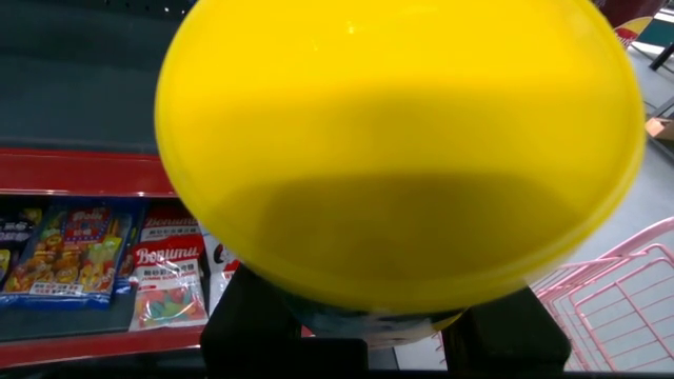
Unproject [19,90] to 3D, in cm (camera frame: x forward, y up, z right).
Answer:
(33.5, 9.8, -30.9)

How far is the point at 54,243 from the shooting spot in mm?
627

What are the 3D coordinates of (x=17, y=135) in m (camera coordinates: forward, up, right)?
(0.292, 0.046, -0.271)

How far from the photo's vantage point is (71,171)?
0.290 metres

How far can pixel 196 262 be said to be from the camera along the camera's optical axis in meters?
0.660

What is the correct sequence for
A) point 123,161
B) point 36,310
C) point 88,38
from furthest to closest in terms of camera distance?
point 36,310
point 88,38
point 123,161

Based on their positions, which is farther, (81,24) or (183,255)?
(183,255)

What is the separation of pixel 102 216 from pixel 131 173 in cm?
47.8

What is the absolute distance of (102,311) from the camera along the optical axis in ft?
1.963

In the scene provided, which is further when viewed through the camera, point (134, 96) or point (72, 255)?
point (72, 255)

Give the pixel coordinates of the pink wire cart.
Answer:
[621,305]

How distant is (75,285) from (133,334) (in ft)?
0.432

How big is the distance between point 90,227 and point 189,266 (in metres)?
0.209

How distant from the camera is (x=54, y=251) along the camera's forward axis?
24.38 inches

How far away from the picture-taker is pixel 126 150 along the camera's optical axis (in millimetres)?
304

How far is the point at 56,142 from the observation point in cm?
29.3

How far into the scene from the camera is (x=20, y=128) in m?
0.300

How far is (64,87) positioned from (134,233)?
410 mm
